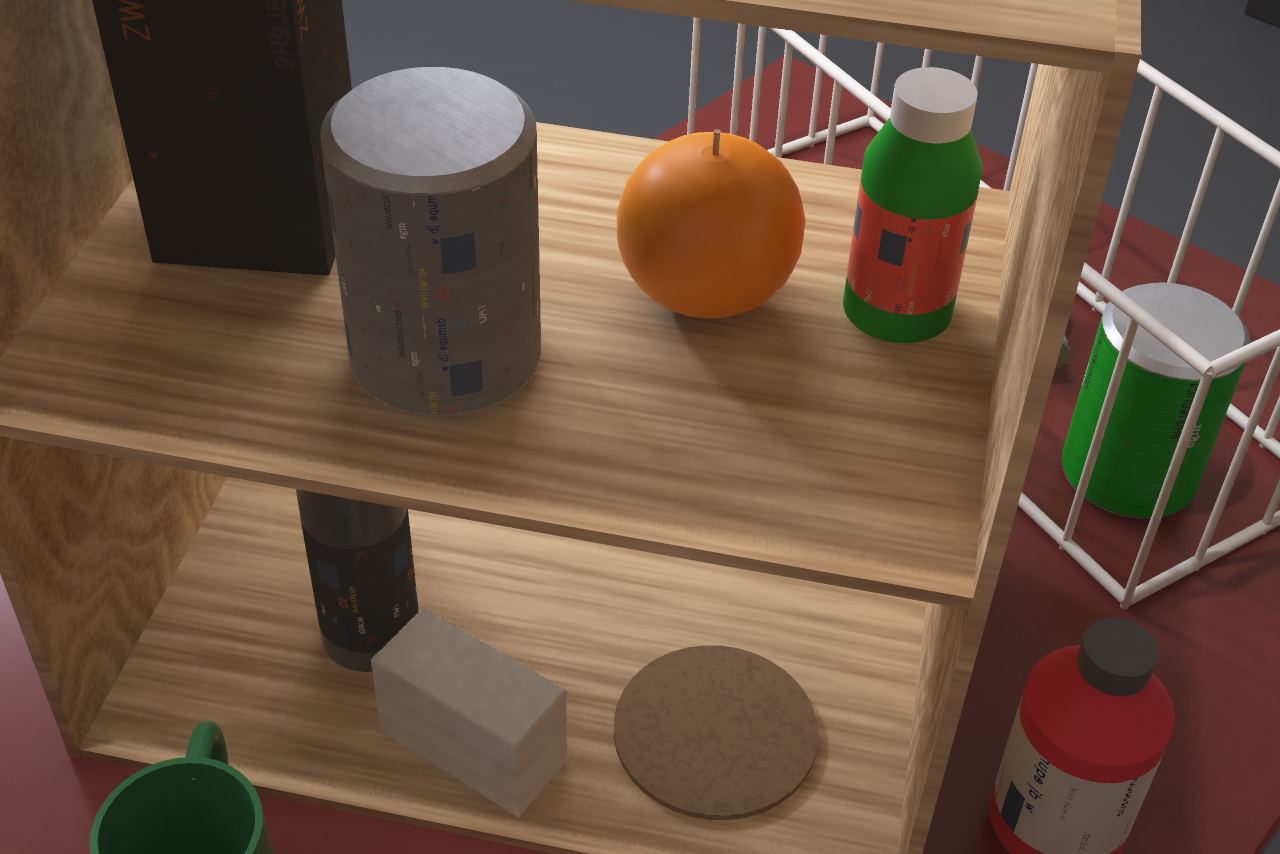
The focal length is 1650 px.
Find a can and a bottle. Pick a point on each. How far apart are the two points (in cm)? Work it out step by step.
Can: at (436, 238), depth ≈ 55.5 cm
Bottle: at (915, 210), depth ≈ 61.1 cm
Difference in the image plane ≈ 17.1 cm
Depth difference = 61.1 - 55.5 = 5.6 cm
Distance = √(difference in the image plane² + depth difference²) = √(17.1² + 5.6²) = 18.0 cm
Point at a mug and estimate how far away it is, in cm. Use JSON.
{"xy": [184, 806], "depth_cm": 69.2}
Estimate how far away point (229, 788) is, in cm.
67.8
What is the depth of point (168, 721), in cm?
77.4
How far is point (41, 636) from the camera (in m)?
0.707
